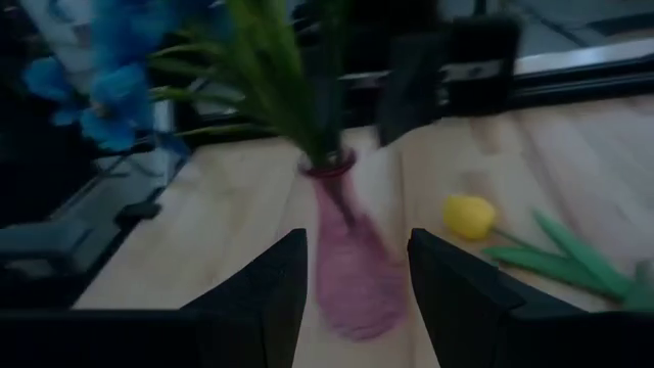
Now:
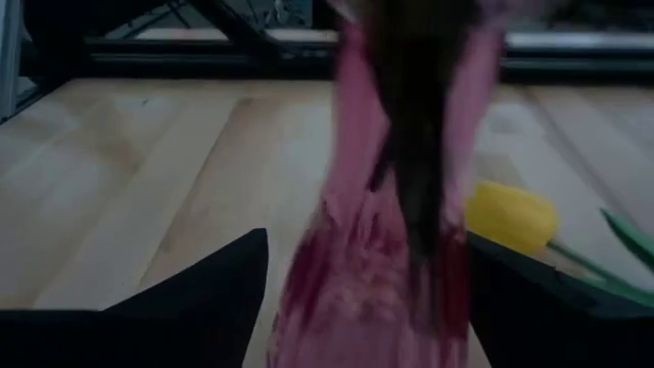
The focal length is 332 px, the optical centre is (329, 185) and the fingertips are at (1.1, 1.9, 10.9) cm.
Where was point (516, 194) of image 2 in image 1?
[470, 201]
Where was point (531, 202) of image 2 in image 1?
[479, 205]
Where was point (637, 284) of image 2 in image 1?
[545, 250]
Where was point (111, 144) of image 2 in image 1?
[229, 190]
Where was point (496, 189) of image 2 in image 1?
[457, 199]
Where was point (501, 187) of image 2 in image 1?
[462, 197]
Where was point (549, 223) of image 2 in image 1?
[487, 217]
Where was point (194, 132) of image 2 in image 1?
[276, 176]
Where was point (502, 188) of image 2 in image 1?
[462, 198]
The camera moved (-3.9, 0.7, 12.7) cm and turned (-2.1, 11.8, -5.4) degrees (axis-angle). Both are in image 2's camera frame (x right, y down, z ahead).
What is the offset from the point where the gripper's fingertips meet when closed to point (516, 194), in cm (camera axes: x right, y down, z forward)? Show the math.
In image 1: (470, 201)
Lens distortion: small
With the camera's turn undone = (470, 201) rotated by (2.1, -11.8, 5.4) degrees = (393, 197)
Parallax in x = 393 - 516 = -123 px
Pixels from centre = 393 - 329 = 64 px
Depth = (focal length * move right - pixels from centre * move ahead) / parallax = (332 * (-3.9) - 64 * 12.7) / (-123) = (-1294.8 - 812.8) / (-123) = -2107.6 / (-123) = 17.1 cm
Right of the camera = (x - centre x) * depth / focal length = (516 - 329) * 17.1 / 332 = 9.6 cm
Down from the camera = (y - centre y) * depth / focal length = (194 - 185) * 17.1 / 332 = 0.5 cm
From the fingertips = (right, down, depth) - fingertips = (9.6, 0.5, 17.1) - (1.1, 1.9, 10.9) = (8.5, -1.4, 6.2) cm
If I closed now, would that point be between the fingertips? no
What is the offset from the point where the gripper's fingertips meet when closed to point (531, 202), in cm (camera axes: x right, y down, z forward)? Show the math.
In image 1: (479, 205)
Lens distortion: small
With the camera's turn undone = (479, 205) rotated by (2.1, -11.8, 5.4) degrees = (401, 202)
Parallax in x = 401 - 531 = -130 px
Pixels from centre = 401 - 329 = 72 px
Depth = (focal length * move right - pixels from centre * move ahead) / parallax = (332 * (-3.9) - 72 * 12.7) / (-130) = (-1294.8 - 914.4) / (-130) = -2209.2 / (-130) = 17.0 cm
Right of the camera = (x - centre x) * depth / focal length = (531 - 329) * 17.0 / 332 = 10.3 cm
Down from the camera = (y - centre y) * depth / focal length = (202 - 185) * 17.0 / 332 = 0.9 cm
From the fingertips = (right, down, depth) - fingertips = (10.3, 0.9, 17.0) - (1.1, 1.9, 10.9) = (9.2, -1.0, 6.1) cm
If I closed now, would that point be between the fingertips? no
